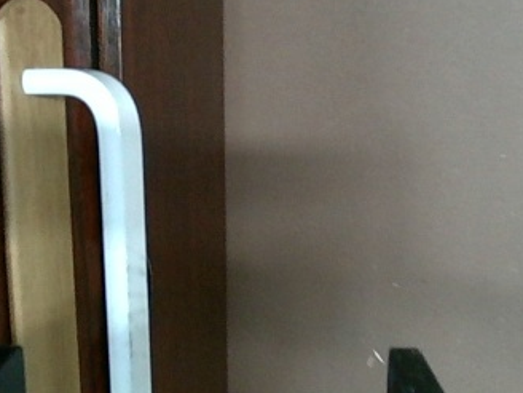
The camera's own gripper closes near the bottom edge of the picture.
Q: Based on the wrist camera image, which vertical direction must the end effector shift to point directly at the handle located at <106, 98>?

up

